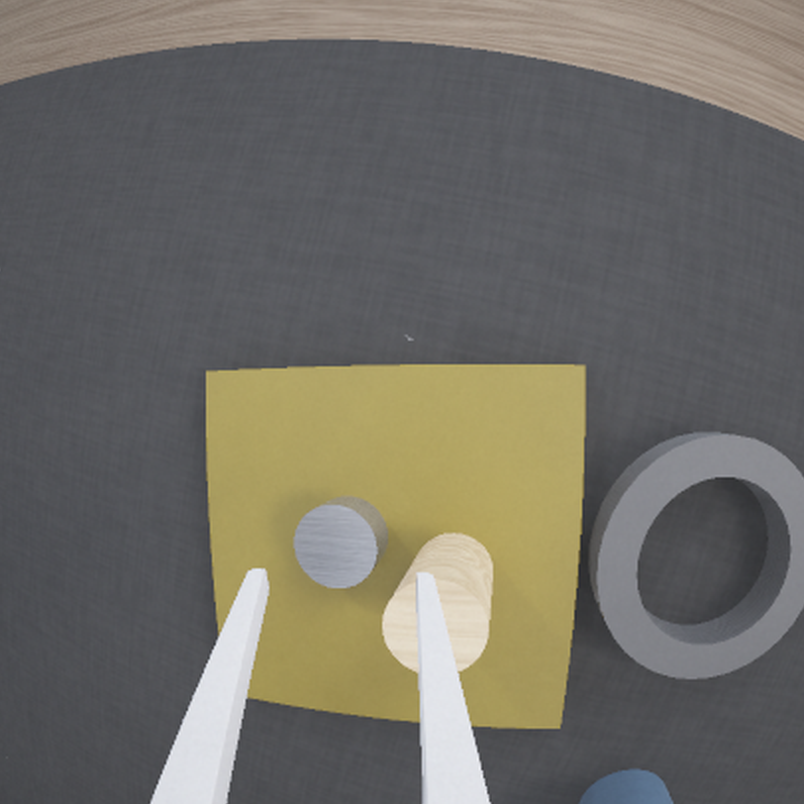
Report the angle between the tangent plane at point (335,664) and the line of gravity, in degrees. 90
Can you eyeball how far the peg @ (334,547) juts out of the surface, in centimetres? 2.2
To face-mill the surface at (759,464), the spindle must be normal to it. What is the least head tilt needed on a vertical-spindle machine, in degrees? 0
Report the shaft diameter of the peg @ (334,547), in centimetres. 3.6
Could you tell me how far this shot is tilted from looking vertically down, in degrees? 11
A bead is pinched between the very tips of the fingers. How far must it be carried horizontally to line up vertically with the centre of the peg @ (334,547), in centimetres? 3.9
